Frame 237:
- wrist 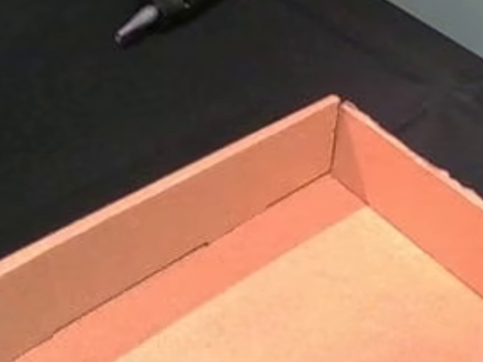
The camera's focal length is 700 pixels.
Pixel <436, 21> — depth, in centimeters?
74
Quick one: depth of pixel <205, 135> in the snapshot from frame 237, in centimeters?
32
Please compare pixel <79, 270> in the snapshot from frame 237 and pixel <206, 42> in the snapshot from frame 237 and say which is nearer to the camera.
pixel <79, 270> in the snapshot from frame 237
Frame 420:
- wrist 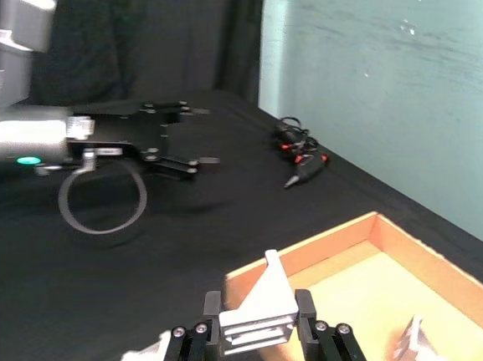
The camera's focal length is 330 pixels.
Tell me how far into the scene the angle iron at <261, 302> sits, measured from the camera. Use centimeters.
15
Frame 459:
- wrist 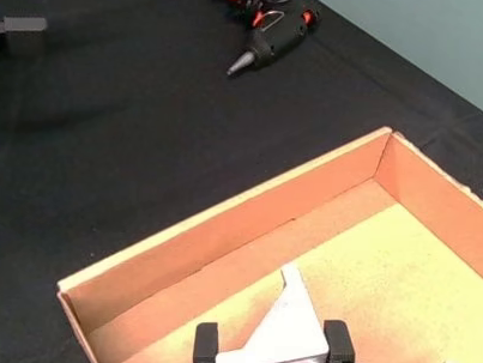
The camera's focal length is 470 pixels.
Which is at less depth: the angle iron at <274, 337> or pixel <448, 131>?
angle iron at <274, 337>
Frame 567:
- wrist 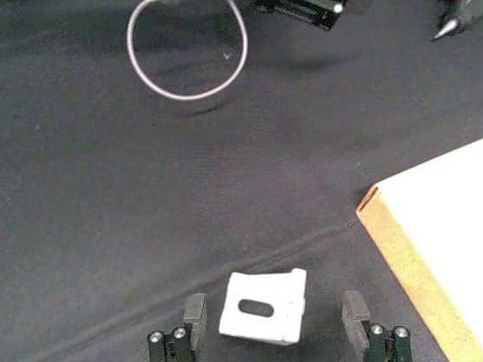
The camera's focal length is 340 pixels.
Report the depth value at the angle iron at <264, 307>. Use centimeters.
20
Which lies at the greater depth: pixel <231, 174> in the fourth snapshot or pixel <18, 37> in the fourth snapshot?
pixel <18, 37> in the fourth snapshot
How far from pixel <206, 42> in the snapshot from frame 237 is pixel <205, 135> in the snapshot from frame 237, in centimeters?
7
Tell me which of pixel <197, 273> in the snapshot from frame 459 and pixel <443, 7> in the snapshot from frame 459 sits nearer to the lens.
pixel <197, 273> in the snapshot from frame 459
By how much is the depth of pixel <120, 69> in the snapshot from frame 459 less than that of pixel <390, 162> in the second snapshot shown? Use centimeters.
46
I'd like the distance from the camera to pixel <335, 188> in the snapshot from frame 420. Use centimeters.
49
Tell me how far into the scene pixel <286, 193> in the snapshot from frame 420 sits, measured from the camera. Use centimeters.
47
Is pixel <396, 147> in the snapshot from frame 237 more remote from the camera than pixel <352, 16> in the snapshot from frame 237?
no
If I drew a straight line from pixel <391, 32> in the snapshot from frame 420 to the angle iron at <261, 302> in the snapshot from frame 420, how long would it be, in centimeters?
77
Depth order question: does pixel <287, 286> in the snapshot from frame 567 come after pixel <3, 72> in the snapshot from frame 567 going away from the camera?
no
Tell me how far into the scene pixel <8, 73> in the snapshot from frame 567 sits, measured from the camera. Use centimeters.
29
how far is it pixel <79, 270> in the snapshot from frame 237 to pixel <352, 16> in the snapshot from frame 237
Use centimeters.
23
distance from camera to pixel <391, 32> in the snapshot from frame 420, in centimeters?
73
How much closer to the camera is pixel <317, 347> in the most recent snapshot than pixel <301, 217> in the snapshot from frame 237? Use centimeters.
9
